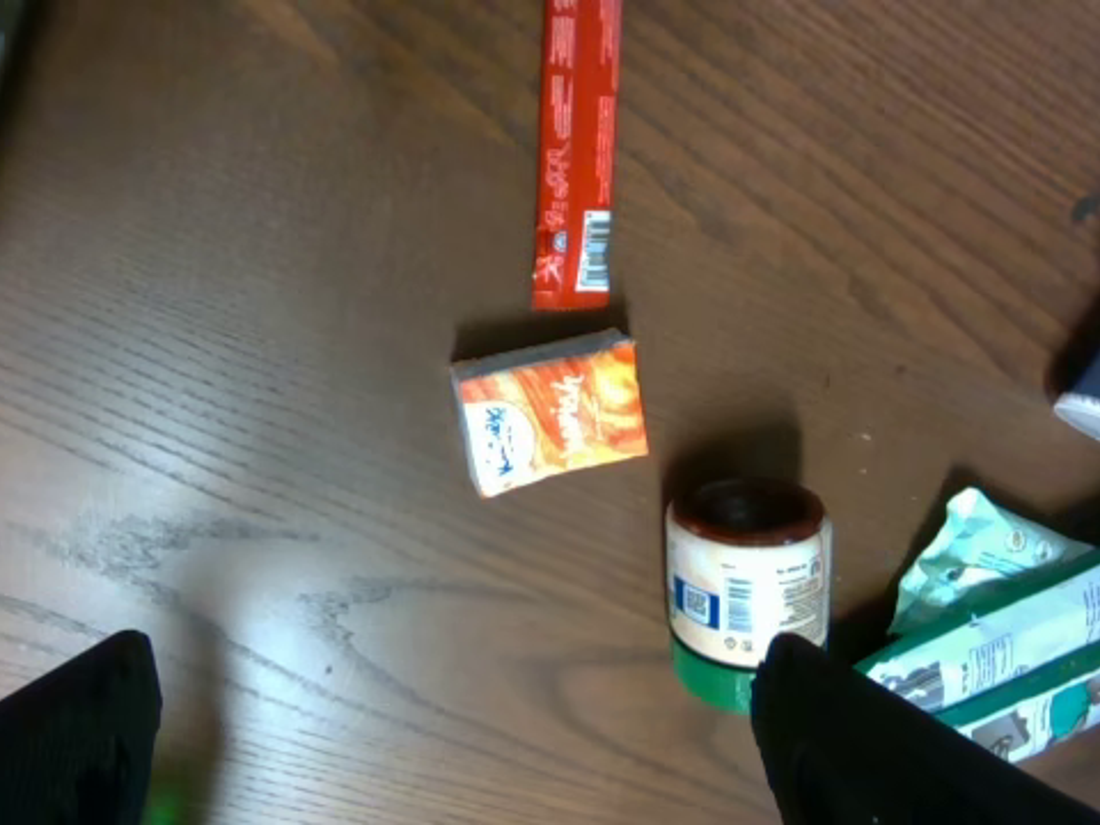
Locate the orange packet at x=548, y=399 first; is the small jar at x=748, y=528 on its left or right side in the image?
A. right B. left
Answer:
A.
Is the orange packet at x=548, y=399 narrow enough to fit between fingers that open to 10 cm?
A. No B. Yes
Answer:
B.
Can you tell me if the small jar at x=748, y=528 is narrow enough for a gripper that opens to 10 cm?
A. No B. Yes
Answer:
B.
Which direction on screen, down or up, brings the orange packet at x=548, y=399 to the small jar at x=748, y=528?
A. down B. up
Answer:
A.
